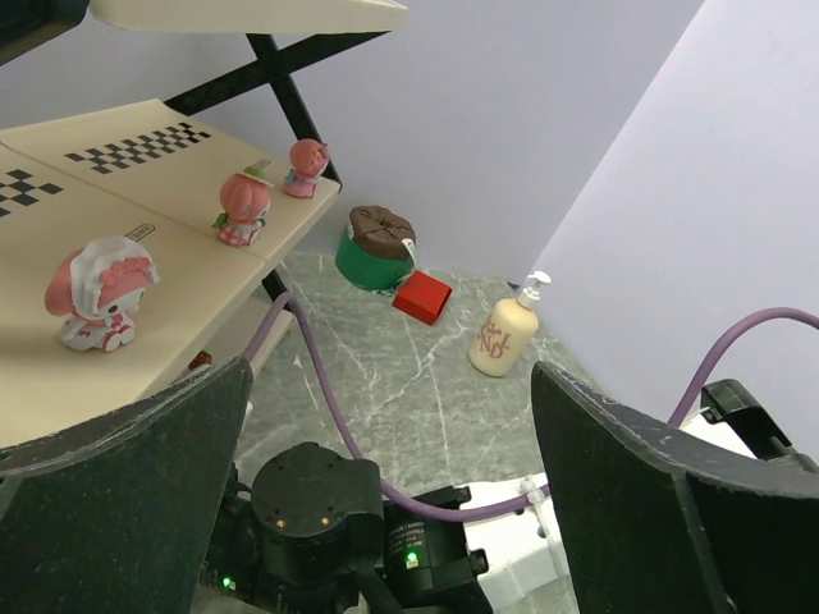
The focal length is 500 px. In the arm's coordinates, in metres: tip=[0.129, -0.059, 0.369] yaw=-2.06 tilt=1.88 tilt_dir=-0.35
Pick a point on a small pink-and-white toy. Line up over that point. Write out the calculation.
Small pink-and-white toy: at (97, 287)
Going straight down, the gripper lands at: (269, 588)
Error right in the image ≈ -0.126 m
Error up in the image ≈ 0.097 m
Image right, in the arm's axes = (cos(yaw), sin(yaw)) = (cos(-2.06), sin(-2.06)) = (-0.470, -0.883)
Image up, in the arm's axes = (-sin(yaw), cos(yaw)) = (0.883, -0.470)
Move = error right · image right + error up · image up = -0.126 · (-0.470, -0.883) + 0.097 · (0.883, -0.470) = (0.145, 0.066) m
Goal = tip + move = (0.129, -0.059) + (0.145, 0.066) = (0.274, 0.007) m
Length of the move = √(0.145² + 0.066²) = 0.159 m
Already lined up (within 0.02 m)? 0.159 ≥ 0.02, so no
